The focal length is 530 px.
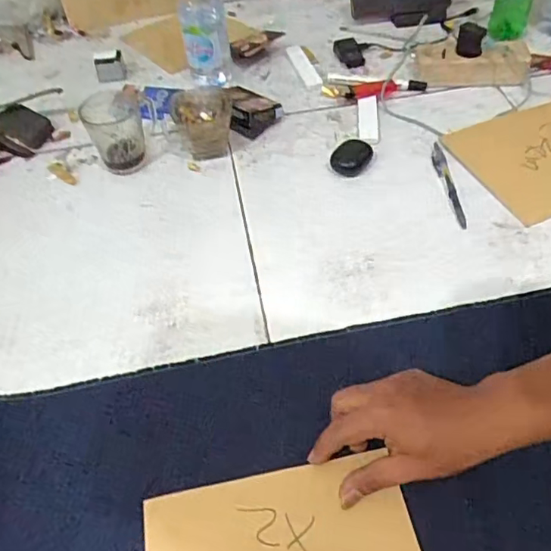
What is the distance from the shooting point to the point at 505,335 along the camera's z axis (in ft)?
1.717

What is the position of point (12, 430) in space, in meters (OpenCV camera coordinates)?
(-0.238, 0.140, 0.483)

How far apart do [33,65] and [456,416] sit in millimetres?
874

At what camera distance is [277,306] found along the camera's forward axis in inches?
21.82

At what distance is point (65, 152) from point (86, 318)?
29.7 centimetres

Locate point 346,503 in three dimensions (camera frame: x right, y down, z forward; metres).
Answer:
(0.056, 0.181, 0.423)

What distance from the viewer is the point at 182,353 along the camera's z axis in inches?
20.78

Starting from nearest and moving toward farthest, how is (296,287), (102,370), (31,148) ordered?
1. (102,370)
2. (296,287)
3. (31,148)

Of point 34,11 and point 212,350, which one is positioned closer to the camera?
point 212,350

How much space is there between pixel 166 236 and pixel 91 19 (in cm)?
60.7

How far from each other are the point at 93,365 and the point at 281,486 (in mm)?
220

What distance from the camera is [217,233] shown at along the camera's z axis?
639mm

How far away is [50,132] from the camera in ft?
2.519

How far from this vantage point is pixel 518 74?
2.515 feet

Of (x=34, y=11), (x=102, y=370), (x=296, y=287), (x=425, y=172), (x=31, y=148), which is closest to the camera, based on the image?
(x=102, y=370)

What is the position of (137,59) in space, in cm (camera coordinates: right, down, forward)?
(-23.2, -36.4, 89.6)

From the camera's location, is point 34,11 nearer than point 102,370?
No

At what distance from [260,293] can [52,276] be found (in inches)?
9.39

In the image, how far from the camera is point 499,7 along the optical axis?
85.2 centimetres

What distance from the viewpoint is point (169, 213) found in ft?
2.158

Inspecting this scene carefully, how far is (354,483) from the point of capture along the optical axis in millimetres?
424

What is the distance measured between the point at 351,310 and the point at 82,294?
0.293m

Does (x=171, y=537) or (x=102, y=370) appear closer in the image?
(x=171, y=537)
